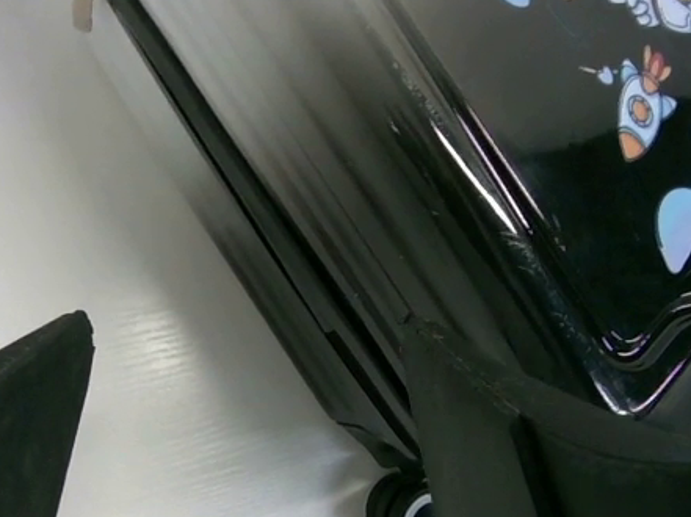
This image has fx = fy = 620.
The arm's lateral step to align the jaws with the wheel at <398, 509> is 83 millimeters right.
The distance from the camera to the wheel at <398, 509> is 373 millimeters.
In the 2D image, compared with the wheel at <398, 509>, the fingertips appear higher.
